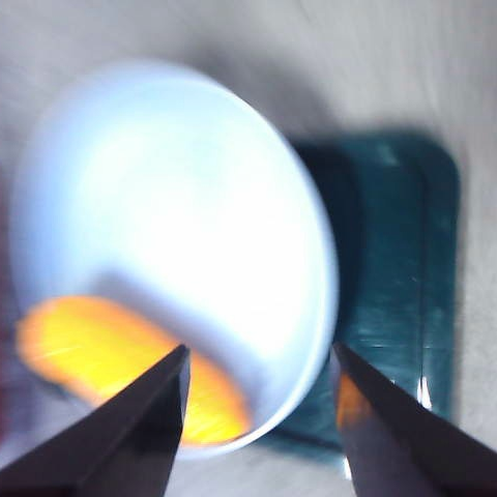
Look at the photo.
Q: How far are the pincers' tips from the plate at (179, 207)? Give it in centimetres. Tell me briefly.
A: 17.0 cm away.
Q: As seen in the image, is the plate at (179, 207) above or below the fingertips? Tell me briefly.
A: The plate at (179, 207) appears above the fingertips in the image.
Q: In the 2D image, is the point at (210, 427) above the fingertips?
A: No.
